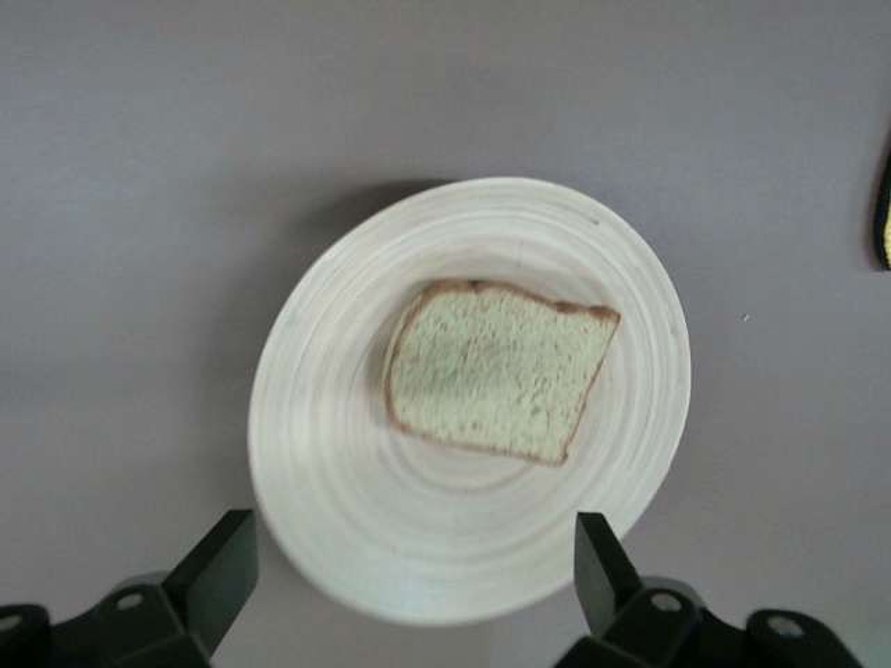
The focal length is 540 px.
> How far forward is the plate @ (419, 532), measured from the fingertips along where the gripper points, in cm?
20.9 cm more.
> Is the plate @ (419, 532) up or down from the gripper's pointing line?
You'd move down.
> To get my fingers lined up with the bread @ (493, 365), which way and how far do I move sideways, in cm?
Probably 3.8 cm right.
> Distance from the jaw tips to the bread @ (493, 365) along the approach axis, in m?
0.186 m or so.
